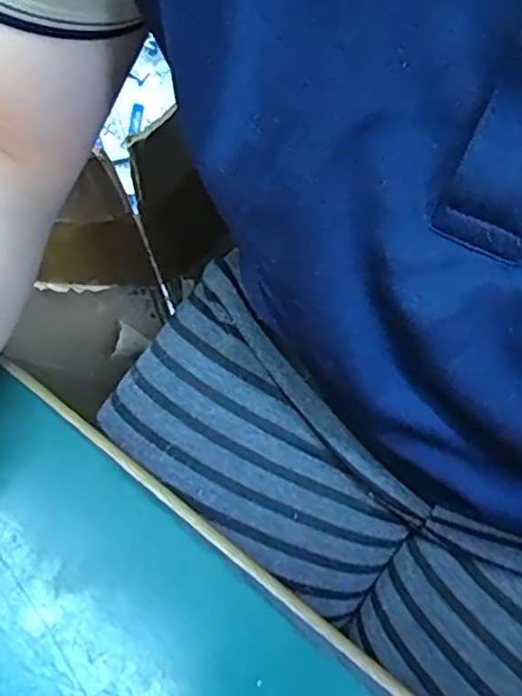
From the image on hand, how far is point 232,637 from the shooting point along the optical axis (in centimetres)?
18.8

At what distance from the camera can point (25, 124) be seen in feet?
0.757

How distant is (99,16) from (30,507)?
0.534 feet

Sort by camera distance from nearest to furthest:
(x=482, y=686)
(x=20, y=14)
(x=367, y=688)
(x=367, y=688) → (x=20, y=14) → (x=482, y=686)

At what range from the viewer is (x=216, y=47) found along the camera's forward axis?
17.4 cm

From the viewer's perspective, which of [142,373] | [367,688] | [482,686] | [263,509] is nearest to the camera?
[367,688]

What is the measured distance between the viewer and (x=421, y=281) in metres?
0.186

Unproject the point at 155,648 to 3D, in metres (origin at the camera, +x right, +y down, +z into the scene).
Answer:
(-0.030, 0.086, 0.188)

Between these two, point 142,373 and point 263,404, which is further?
point 142,373

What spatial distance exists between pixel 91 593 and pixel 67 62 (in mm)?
176

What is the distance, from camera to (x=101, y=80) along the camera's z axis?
0.234 metres

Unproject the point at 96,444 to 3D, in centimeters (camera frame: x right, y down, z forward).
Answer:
(-5.6, 3.3, 22.2)

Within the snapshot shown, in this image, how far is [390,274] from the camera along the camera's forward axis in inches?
7.41

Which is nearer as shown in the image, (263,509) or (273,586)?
(273,586)

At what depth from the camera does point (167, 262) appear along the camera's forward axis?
0.469m

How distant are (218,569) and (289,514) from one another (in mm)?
164

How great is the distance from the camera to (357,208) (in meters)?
0.179

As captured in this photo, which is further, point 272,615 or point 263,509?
point 263,509

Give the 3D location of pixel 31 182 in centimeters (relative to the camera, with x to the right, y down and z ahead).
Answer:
(-8.8, -6.4, 24.5)

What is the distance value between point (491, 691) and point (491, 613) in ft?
0.112

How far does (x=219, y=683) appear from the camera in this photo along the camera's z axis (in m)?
0.182

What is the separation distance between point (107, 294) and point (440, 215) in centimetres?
35.3

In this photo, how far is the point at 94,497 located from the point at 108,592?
0.100ft
